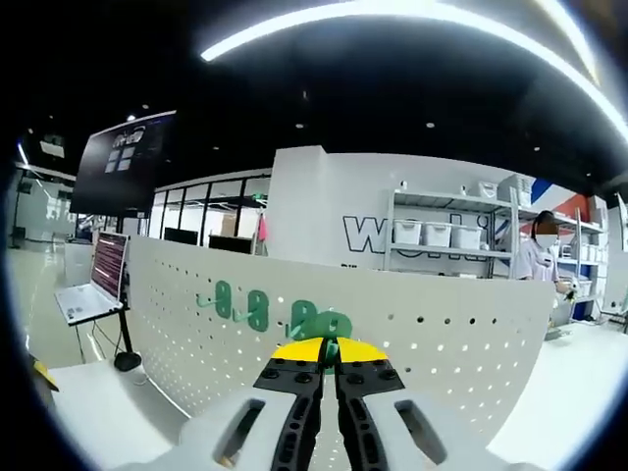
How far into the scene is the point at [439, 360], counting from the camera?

Approximately 5.7 in

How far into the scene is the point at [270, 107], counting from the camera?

Approximately 79.6 in

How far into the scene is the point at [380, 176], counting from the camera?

Approximately 104.2 in

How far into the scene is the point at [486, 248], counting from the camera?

Approximately 74.1 in

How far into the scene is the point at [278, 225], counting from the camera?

Approximately 109.5 in

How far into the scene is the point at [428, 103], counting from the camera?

Approximately 64.7 in

